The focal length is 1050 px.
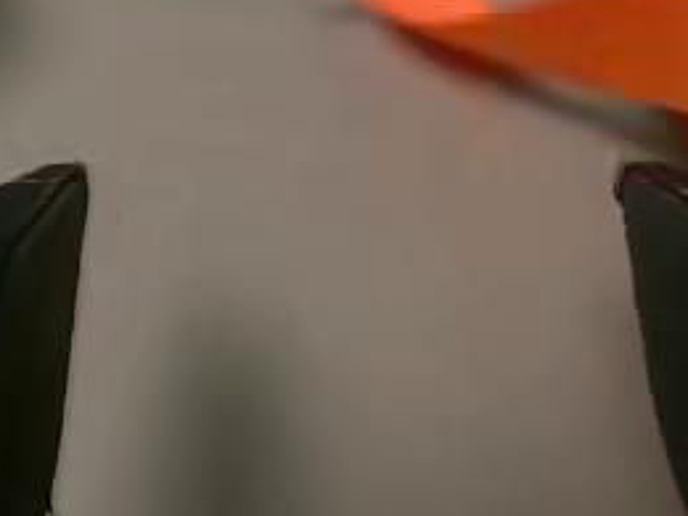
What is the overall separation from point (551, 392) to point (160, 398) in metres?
0.06

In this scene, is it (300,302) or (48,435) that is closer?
(48,435)

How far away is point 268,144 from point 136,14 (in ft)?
0.13

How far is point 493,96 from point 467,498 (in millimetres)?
75

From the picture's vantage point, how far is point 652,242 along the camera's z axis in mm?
125

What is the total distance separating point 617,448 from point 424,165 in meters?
0.06

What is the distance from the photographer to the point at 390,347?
0.17 metres

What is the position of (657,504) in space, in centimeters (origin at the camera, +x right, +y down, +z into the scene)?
(4.6, 3.6, 16.3)

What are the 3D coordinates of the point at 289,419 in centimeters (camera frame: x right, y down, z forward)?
(-0.8, 2.4, 16.3)

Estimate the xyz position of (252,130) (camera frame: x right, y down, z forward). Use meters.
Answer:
(-0.016, -0.023, 0.186)

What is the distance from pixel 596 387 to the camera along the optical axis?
6.67 inches

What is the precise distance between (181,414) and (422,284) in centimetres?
4.5

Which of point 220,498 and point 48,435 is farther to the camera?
point 220,498

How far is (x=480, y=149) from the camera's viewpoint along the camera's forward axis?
0.619ft

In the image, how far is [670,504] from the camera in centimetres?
16.4

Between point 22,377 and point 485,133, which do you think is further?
point 485,133

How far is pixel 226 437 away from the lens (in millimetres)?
160

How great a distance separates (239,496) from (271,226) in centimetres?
4.5

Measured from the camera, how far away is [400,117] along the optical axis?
19.0 cm

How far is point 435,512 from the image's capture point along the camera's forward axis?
15.8 centimetres

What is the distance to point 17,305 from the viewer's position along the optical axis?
0.10m
